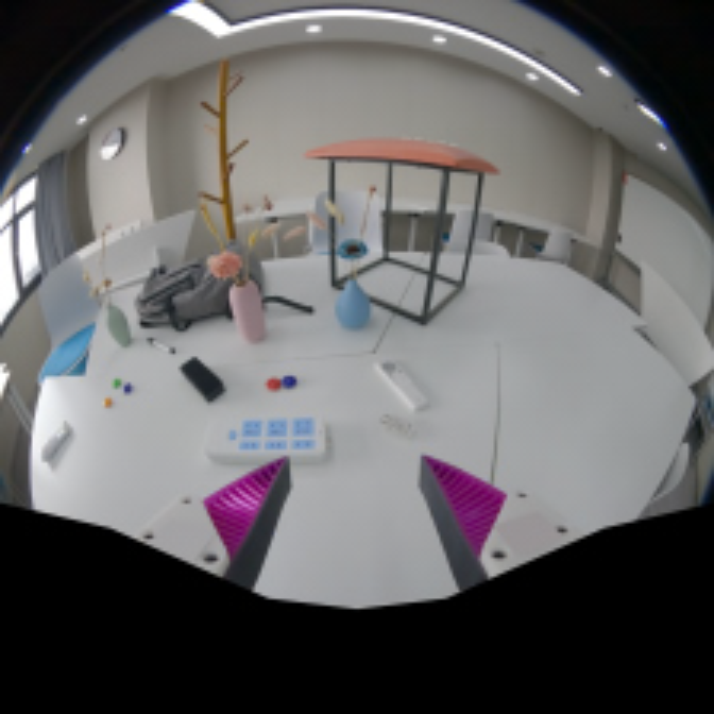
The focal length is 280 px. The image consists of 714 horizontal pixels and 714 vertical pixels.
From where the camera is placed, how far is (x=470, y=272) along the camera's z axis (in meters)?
1.062

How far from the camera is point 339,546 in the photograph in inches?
12.89

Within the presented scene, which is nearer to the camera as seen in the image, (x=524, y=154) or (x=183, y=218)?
(x=183, y=218)

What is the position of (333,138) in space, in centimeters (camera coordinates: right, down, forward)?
(-22.5, -200.9, 198.3)

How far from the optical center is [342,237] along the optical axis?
1.573 meters

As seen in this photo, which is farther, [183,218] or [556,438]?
[183,218]

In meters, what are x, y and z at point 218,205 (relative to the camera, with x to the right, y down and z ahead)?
(-1.406, -1.520, 2.258)

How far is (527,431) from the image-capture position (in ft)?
1.562

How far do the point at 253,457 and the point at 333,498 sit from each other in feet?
0.478

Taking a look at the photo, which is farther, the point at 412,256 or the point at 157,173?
the point at 157,173

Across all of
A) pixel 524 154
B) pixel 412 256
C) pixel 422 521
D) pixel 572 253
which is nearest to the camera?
pixel 422 521

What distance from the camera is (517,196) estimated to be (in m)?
2.405

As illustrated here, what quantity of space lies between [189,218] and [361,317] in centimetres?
139.0

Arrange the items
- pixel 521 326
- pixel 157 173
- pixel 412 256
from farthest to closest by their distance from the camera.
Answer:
pixel 157 173, pixel 412 256, pixel 521 326

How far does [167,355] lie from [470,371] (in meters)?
0.788

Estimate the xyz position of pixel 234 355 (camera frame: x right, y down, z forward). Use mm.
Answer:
(-305, -1, 646)

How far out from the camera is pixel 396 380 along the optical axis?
569 millimetres

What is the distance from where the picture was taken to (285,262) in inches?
42.72

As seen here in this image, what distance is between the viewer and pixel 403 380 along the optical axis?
56.9cm

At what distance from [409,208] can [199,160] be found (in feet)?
6.928

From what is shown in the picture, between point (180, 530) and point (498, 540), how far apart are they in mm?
109

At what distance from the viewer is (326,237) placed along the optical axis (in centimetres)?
156.4

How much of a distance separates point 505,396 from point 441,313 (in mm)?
341
